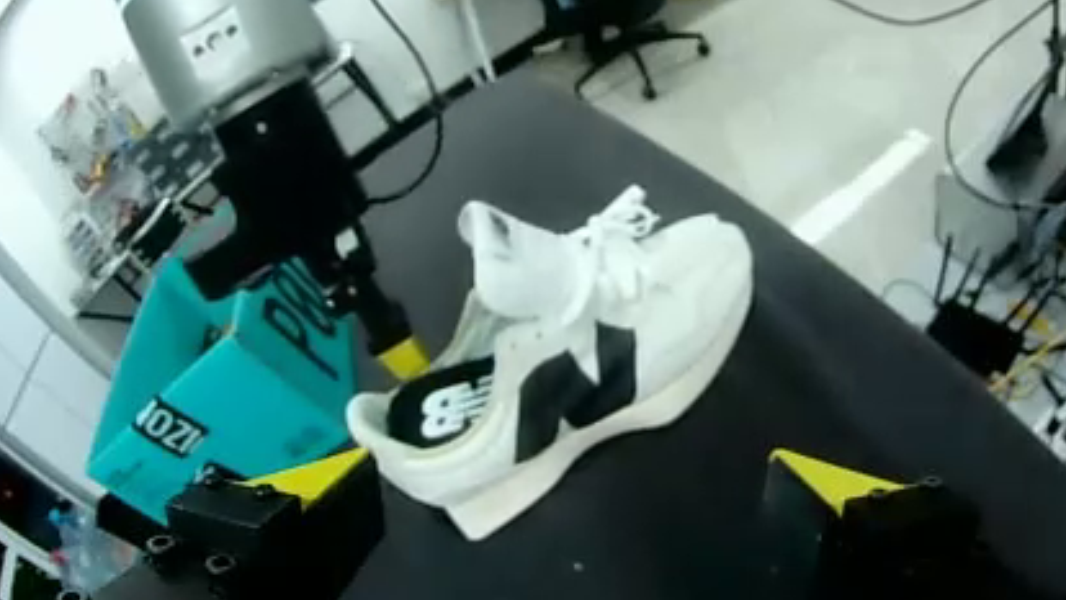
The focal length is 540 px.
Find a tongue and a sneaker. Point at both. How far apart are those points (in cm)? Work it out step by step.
Tongue: at (518, 261), depth ≈ 29.3 cm
Sneaker: at (593, 328), depth ≈ 32.4 cm
Offset in the image plane ≈ 5.8 cm
Depth offset = 32.4 - 29.3 = 3.1 cm
Distance = √(offset in the image plane² + depth offset²) = √(5.8² + 3.1²) = 6.6 cm
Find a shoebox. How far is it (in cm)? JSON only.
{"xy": [240, 384], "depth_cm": 37.9}
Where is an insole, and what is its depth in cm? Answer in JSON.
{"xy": [433, 410], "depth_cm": 32.4}
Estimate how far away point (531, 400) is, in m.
0.304
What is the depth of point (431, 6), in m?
2.866
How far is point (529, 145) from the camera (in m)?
0.707
